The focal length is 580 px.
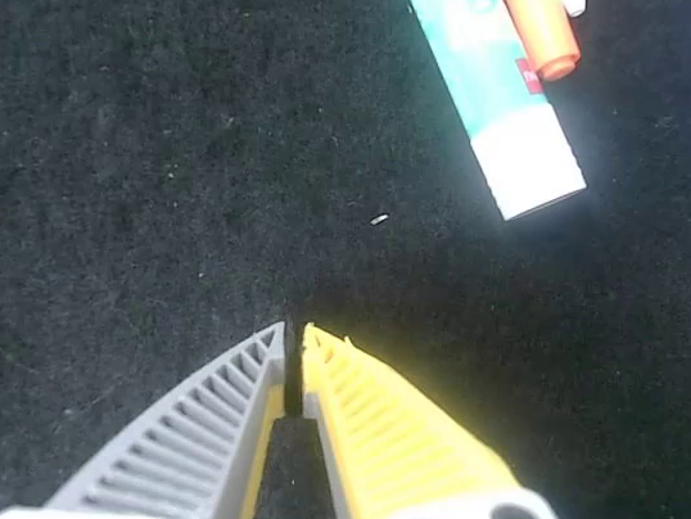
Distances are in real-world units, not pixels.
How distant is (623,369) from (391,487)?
8.1 centimetres

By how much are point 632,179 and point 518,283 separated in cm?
3.9

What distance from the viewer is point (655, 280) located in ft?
0.462

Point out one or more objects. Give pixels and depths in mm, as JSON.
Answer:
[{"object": "glue stick", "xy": [488, 72], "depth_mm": 132}, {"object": "orange marker", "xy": [532, 8], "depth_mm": 139}]

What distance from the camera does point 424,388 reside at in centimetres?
13.8

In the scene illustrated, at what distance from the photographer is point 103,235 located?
0.141 meters

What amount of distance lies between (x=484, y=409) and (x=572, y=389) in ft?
0.069

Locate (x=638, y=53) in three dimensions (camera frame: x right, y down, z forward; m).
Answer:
(0.075, -0.052, 0.147)

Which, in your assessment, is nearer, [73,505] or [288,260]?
[73,505]

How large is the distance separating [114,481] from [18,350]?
72 mm

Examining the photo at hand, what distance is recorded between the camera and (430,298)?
14.0cm

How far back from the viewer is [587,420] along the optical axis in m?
0.138

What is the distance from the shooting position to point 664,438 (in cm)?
13.7

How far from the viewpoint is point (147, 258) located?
0.462 feet

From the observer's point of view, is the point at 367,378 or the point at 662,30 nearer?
the point at 367,378

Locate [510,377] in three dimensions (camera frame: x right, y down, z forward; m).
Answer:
(0.039, 0.028, 0.139)

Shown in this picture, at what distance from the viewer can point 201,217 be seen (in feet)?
0.465
